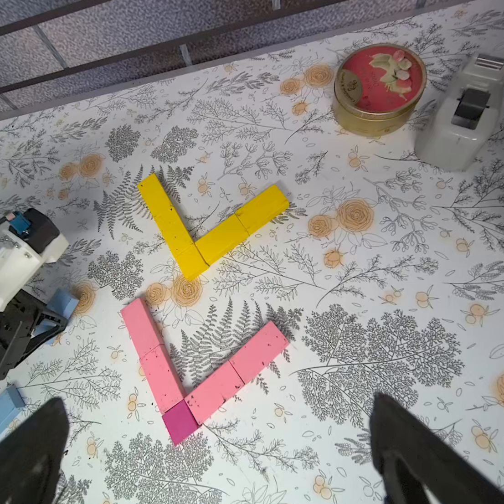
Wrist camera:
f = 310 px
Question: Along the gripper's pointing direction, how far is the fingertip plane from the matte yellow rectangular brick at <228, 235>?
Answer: approximately 0.276 m

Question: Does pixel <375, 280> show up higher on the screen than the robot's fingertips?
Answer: yes

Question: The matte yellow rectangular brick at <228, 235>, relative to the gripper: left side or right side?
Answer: right

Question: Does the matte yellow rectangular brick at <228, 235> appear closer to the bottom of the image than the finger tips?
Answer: no

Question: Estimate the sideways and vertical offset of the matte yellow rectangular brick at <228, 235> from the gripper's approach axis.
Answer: 0.012 m right / 0.077 m down

